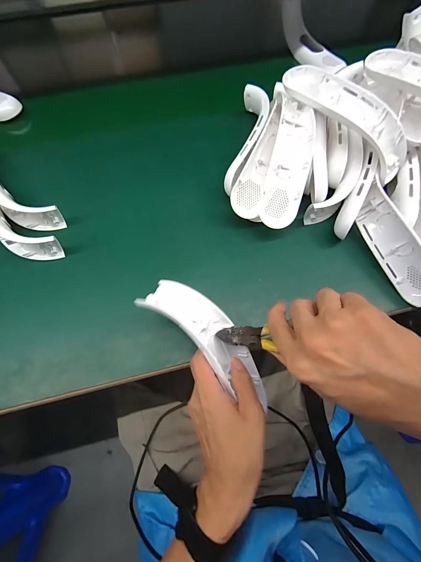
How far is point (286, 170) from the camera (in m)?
0.347
